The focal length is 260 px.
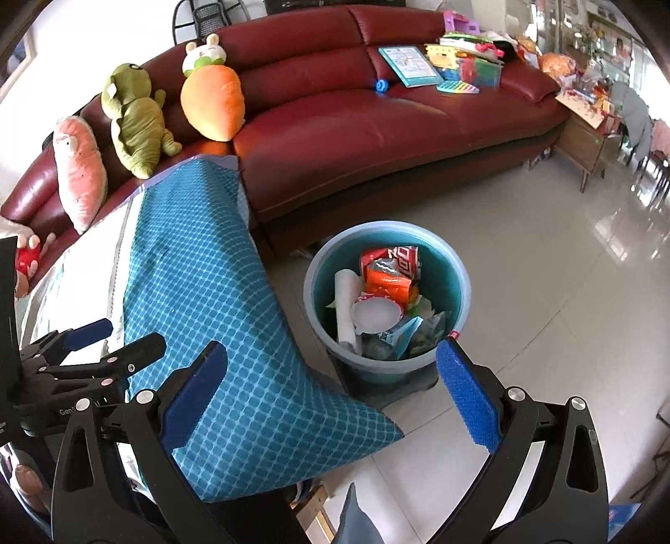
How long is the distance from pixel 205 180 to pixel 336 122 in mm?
425

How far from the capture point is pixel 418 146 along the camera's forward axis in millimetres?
664

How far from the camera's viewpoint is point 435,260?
15.13 inches

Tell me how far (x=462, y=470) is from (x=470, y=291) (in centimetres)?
56.0

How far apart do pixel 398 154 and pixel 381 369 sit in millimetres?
594

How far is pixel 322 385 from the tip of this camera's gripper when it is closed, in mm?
198

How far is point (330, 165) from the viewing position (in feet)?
2.036

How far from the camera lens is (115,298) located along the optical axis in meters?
0.319

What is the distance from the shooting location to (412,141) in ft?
2.144

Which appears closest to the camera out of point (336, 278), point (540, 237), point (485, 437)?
point (485, 437)

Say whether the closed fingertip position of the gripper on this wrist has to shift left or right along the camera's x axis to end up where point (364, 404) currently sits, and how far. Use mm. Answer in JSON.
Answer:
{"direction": "right", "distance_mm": 37}

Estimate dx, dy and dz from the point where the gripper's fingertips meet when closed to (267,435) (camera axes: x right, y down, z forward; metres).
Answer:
(-0.061, 0.120, 0.071)

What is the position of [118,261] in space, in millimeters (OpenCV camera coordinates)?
(-416, -16, 375)

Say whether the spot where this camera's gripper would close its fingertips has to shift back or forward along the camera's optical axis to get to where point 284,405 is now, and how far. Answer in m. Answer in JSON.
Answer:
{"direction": "forward", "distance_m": 0.086}

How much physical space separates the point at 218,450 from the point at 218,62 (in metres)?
1.141

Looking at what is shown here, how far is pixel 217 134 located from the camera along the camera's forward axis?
0.783 meters

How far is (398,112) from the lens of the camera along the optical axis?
68.5 centimetres

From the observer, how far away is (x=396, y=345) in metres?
0.320

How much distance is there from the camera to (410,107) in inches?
27.83

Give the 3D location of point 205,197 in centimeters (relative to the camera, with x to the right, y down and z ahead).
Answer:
(-23.3, -13.3, 42.4)

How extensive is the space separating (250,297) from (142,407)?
0.241 metres

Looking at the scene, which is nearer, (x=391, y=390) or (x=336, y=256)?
(x=336, y=256)

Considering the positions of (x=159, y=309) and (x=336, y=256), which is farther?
(x=336, y=256)

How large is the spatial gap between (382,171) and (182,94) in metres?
0.810

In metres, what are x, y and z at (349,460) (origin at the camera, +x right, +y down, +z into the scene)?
(0.018, 0.198, 0.211)

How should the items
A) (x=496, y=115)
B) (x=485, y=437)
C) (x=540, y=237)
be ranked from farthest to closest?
(x=540, y=237)
(x=496, y=115)
(x=485, y=437)

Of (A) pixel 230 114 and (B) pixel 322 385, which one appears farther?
(A) pixel 230 114
